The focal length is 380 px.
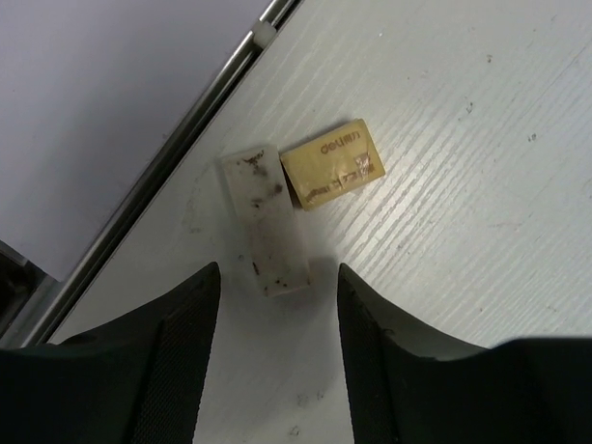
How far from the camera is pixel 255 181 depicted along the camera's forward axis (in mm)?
135

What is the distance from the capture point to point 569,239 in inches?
6.11

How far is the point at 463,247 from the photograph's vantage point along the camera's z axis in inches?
6.06

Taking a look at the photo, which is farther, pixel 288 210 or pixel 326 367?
pixel 326 367

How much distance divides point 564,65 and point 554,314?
0.331 ft

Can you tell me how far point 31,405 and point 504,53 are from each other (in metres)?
0.17

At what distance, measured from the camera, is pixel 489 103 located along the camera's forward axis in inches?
5.74

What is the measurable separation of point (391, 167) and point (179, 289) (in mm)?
90

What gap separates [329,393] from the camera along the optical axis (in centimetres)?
16.1

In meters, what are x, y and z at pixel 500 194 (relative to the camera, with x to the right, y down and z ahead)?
(0.082, -0.011, 0.151)

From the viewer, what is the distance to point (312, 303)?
6.09 inches

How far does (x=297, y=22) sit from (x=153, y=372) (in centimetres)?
12.5

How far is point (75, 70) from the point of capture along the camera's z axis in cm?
13.5

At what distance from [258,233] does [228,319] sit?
0.04 meters

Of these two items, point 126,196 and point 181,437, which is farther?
point 126,196

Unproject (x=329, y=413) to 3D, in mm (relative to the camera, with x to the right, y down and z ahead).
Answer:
(15, 84, 162)

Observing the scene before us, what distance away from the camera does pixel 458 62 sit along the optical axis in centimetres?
14.3

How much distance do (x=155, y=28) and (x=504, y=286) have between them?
16.9 centimetres

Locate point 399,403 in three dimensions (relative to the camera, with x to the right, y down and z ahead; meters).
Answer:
(0.018, 0.031, 0.064)

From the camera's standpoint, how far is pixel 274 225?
0.14 metres
